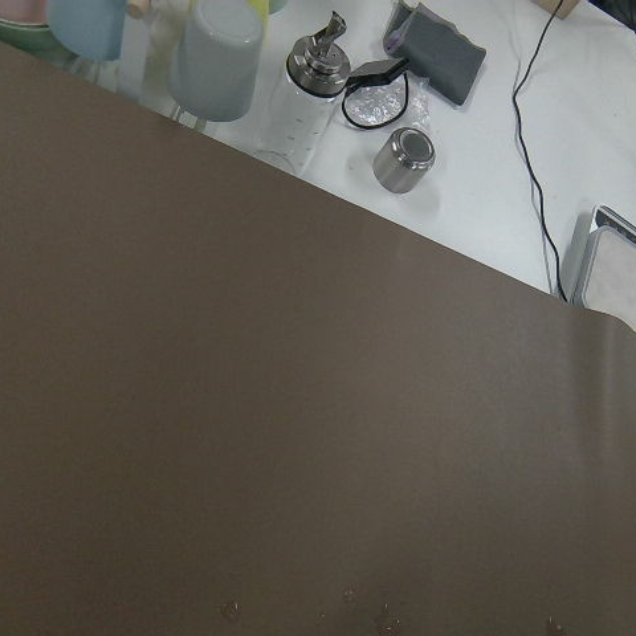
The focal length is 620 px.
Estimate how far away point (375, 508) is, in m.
0.453
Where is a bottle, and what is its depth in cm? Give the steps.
Location: (312, 85)
Opposite edges: (281, 78), (336, 102)
Size in the image = √((336 - 281)² + (102 - 78)²) = 60 px
True size ≈ 4.8 cm
Depth = focal length · true size / size in the image = 620 · 4.8 / 60 = 49.6 cm
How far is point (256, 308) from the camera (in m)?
0.468
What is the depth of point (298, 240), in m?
0.505
